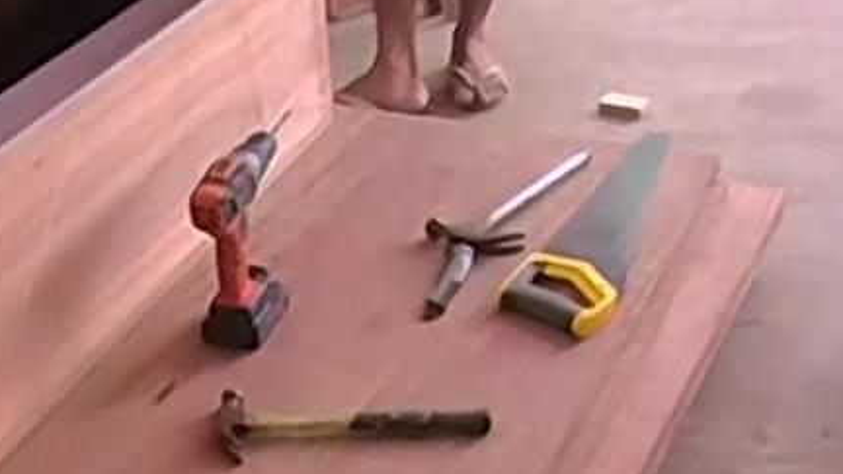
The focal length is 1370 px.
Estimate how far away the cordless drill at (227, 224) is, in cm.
168.9
